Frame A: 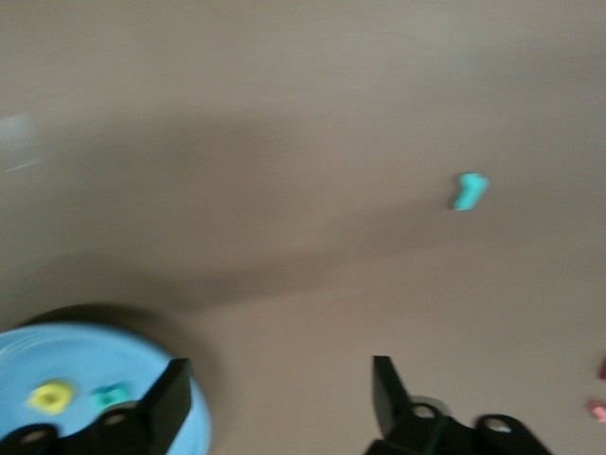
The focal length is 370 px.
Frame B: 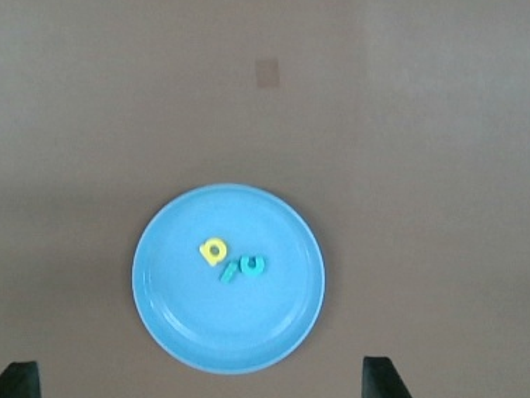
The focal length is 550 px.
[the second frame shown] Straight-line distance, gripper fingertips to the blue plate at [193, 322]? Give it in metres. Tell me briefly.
The separation between the fingertips and the blue plate at [193, 322] measures 0.431 meters.
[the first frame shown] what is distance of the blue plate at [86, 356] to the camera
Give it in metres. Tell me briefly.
Along the camera's viewing axis, the blue plate at [86, 356] is 0.278 meters out.
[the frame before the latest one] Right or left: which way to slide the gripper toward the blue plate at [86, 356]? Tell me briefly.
To line up with the blue plate at [86, 356], the gripper must shift left.
